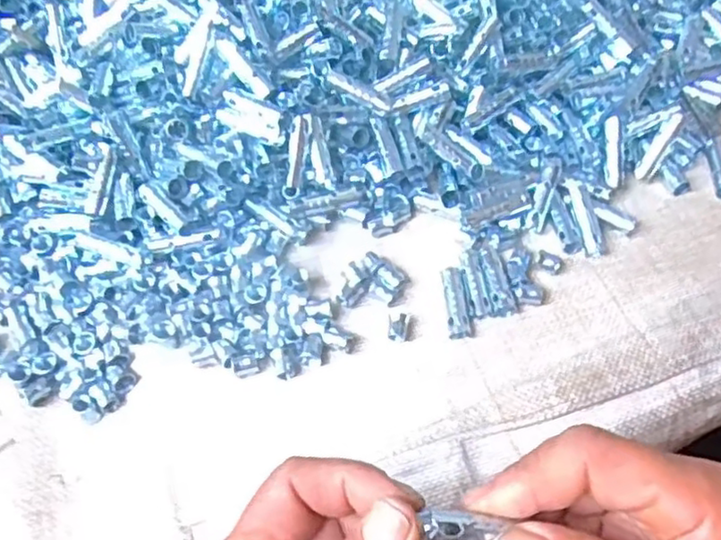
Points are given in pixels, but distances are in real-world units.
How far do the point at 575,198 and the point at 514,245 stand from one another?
43 mm

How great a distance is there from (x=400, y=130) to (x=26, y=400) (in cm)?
24.2

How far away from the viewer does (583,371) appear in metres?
0.32

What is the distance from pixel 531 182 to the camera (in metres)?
0.37

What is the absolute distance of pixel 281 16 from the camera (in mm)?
387

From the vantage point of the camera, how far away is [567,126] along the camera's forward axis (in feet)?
1.28

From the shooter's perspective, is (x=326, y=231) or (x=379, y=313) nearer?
(x=379, y=313)

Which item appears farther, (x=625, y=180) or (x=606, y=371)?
(x=625, y=180)

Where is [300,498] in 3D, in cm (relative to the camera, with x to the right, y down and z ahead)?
(-1.9, 7.2, 21.1)

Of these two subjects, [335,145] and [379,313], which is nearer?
[379,313]

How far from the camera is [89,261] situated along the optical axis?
36.3cm

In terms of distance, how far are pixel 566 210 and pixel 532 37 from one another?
113mm

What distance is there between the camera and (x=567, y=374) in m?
0.32

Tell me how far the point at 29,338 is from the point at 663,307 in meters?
0.32

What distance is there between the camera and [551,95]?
39.9 centimetres

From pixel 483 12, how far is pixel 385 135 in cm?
10.6

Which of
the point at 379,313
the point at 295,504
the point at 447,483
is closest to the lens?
the point at 295,504

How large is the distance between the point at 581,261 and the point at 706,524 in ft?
0.61

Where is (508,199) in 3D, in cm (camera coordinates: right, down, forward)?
(8.1, -3.8, 36.3)

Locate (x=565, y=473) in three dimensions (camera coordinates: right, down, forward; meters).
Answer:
(0.062, 0.062, 0.202)

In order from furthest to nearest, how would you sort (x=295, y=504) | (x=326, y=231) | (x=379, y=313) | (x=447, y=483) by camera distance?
1. (x=326, y=231)
2. (x=379, y=313)
3. (x=447, y=483)
4. (x=295, y=504)

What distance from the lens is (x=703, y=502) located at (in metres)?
0.19

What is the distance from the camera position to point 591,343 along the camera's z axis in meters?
0.33
